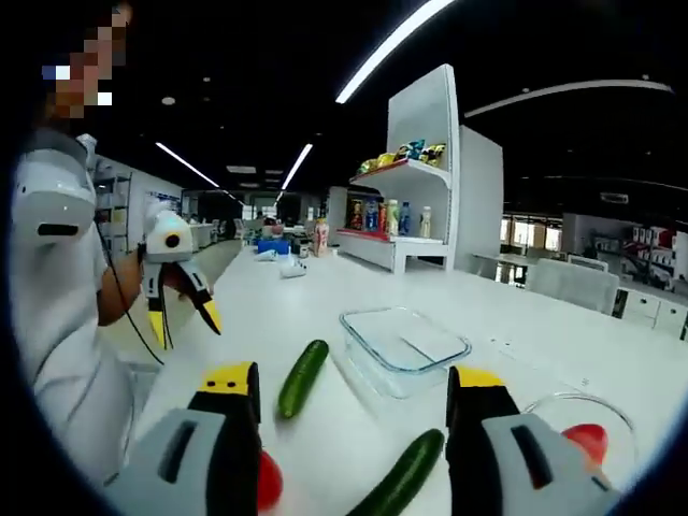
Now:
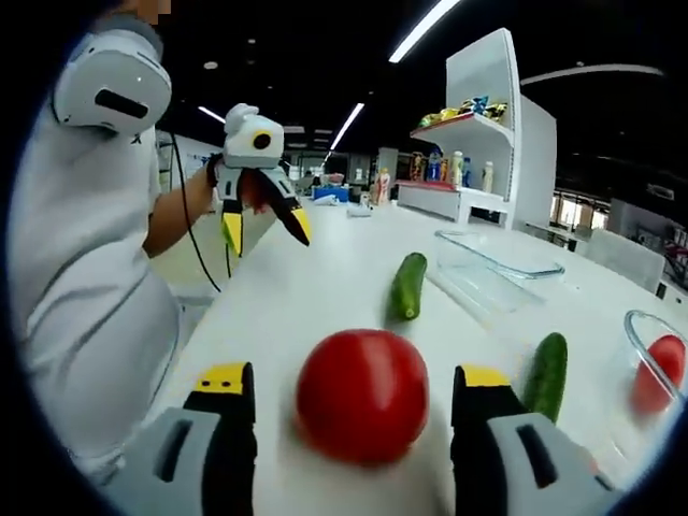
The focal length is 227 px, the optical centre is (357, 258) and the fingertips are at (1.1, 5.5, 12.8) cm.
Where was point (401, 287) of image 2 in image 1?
[284, 387]
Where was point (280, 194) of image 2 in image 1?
[194, 287]
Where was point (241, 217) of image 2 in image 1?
[163, 313]
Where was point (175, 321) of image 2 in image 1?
[130, 391]
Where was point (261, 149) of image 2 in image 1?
[173, 247]
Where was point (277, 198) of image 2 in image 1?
[193, 290]
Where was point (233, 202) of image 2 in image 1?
[156, 300]
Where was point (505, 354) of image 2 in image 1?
[381, 448]
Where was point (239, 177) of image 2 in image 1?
[159, 273]
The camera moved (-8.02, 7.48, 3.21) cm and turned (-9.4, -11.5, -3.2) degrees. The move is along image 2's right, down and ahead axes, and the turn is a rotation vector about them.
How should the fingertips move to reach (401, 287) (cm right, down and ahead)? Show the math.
In image 1: (284, 387)
Lens distortion: too large to triangulate
Depth by eye ≈ 21.0 cm
Right of the camera ≈ 4.2 cm
Down from the camera ≈ 2.8 cm
From the fingertips = (right, down, depth) - fingertips = (4.2, 2.8, 21.0) - (1.1, 5.5, 12.8) = (3.1, -2.7, 8.2) cm
If I closed now, would that point be between the fingertips? no
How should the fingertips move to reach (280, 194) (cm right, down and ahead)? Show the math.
In image 1: (194, 287)
Lens distortion: too large to triangulate
Depth by eye ≈ 27.7 cm
Right of the camera ≈ -10.1 cm
Down from the camera ≈ -8.4 cm
From the fingertips = (right, down, depth) - fingertips = (-10.1, -8.4, 27.7) - (1.1, 5.5, 12.8) = (-11.2, -13.9, 14.9) cm
If I closed now, would that point be between the fingertips? no
